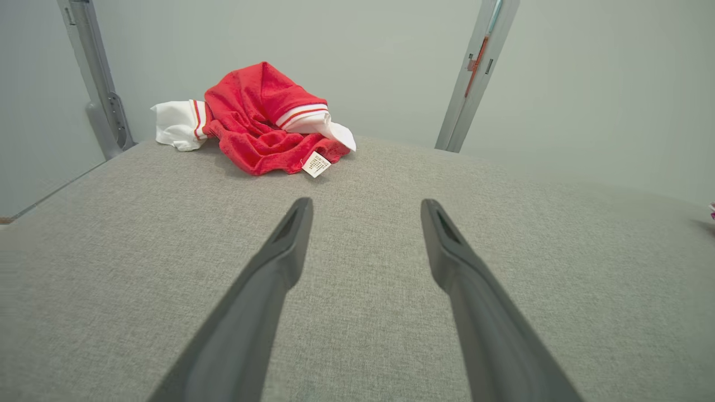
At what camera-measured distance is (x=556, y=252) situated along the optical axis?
280mm

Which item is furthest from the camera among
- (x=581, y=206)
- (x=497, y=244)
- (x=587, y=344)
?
(x=581, y=206)

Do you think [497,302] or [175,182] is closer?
[497,302]

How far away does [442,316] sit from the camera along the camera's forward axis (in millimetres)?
205

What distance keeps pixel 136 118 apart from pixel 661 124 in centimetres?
151.8

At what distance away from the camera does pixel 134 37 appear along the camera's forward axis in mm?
707

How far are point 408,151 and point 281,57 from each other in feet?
1.55

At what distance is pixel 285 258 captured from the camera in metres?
0.08

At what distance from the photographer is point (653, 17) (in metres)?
0.57

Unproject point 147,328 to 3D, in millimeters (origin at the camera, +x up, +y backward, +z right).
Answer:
(-90, -172, -138)

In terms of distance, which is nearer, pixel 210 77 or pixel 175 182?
pixel 175 182

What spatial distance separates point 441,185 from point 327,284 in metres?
0.21

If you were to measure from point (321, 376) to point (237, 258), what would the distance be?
11.1cm

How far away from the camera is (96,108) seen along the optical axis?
68.3 cm

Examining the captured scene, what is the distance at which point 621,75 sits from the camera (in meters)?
0.64

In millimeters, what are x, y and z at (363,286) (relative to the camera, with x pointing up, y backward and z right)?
(-76, -217, 5)

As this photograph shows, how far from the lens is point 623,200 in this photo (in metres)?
0.42

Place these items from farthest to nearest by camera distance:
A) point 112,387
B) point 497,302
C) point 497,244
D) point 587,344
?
point 497,244
point 587,344
point 112,387
point 497,302

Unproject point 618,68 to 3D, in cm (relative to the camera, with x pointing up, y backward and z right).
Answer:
(29.8, -63.2, 63.1)

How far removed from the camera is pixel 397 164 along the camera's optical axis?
38.7 cm

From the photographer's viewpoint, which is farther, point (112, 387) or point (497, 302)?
point (112, 387)

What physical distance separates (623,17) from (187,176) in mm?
915

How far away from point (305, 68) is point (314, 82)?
4.0cm
